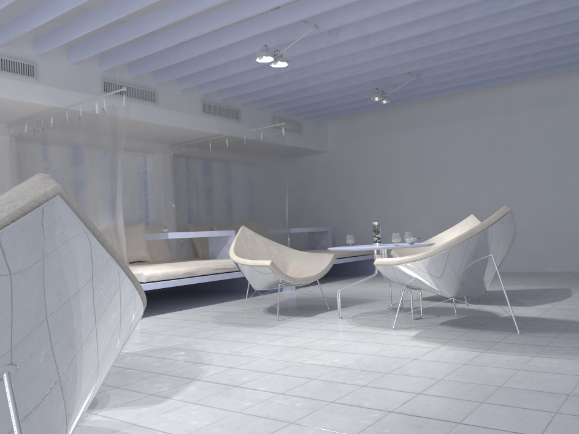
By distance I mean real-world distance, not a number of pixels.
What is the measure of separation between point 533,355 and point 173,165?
19.2 feet

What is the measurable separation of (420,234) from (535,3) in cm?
399

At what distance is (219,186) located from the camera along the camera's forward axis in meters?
7.03

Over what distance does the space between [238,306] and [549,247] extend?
14.1 feet

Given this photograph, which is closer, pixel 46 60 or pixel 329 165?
pixel 46 60

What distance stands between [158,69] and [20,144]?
66.0 inches

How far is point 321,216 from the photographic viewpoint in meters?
9.16

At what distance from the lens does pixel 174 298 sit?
6272 mm

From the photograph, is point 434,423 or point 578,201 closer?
point 434,423

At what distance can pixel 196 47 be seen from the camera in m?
5.29

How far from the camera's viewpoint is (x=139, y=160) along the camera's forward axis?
7448 mm

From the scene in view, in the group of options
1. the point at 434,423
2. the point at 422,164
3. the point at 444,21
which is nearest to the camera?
the point at 434,423

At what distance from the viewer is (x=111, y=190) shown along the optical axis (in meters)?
4.73

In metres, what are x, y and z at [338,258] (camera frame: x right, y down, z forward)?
(0.67, 0.57, 7.43)

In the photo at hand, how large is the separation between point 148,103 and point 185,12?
76.5 inches

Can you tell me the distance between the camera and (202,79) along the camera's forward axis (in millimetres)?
6239

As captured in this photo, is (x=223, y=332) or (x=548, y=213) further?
(x=548, y=213)

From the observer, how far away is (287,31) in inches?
199

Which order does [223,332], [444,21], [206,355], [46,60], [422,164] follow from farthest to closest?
[422,164] > [46,60] > [444,21] > [223,332] > [206,355]

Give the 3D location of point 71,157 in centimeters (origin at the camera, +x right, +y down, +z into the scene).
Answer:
(-205, -56, 515)

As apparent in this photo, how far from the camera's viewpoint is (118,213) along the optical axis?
4657 millimetres

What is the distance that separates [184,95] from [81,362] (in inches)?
233

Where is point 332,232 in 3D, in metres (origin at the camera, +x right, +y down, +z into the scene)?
(0.72, 0.25, 9.03)
